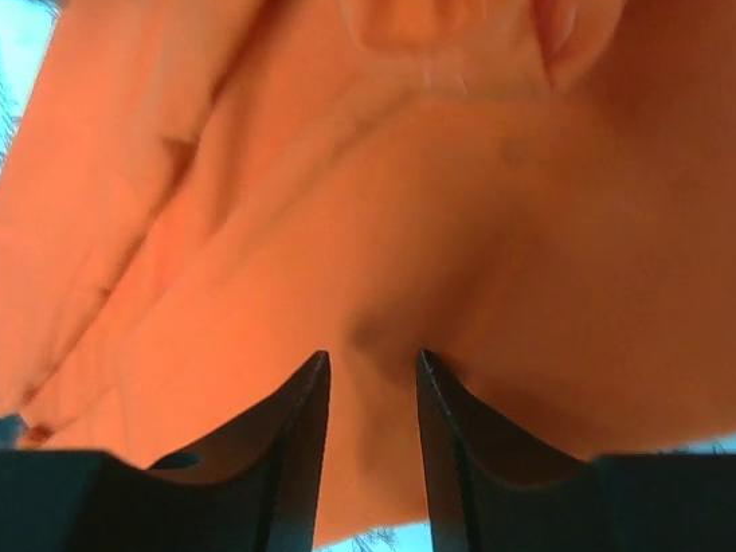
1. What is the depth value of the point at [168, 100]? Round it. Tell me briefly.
Roughly 0.16m from the viewpoint.
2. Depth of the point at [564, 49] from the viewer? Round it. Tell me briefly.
About 0.10m from the camera.
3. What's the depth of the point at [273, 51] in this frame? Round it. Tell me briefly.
The point at [273, 51] sits about 0.14m away.
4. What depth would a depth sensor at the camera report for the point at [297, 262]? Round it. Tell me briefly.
Looks like 0.16m.
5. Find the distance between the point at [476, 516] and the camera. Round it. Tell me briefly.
Roughly 0.06m from the viewpoint.
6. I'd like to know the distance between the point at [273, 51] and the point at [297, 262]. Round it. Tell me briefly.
My estimate is 0.06m.
